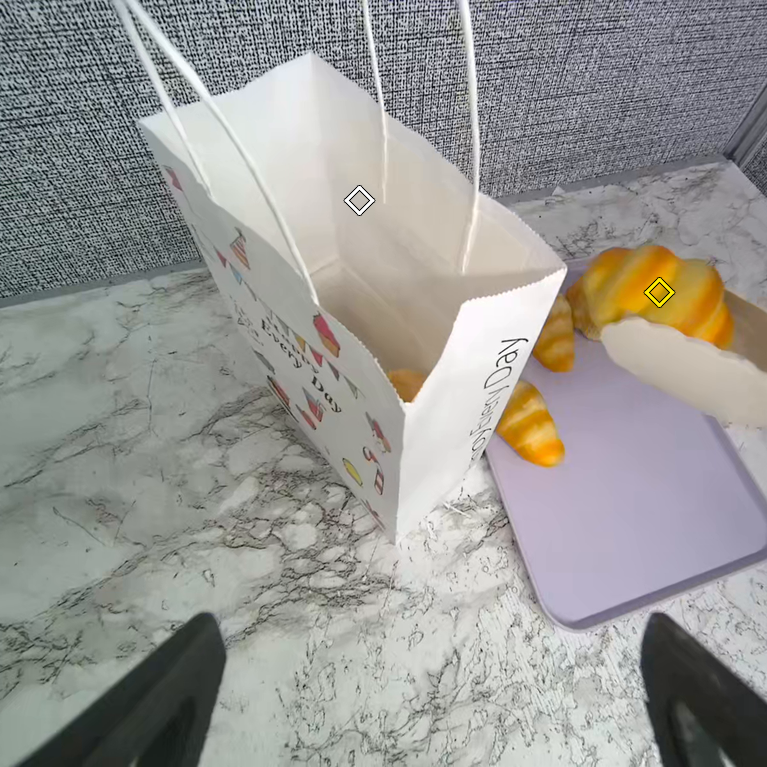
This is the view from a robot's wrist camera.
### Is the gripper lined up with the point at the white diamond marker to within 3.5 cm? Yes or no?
No

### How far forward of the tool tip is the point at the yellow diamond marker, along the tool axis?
15.0 cm

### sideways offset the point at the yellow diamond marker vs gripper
Right 11.8 cm

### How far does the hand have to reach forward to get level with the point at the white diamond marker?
26.9 cm

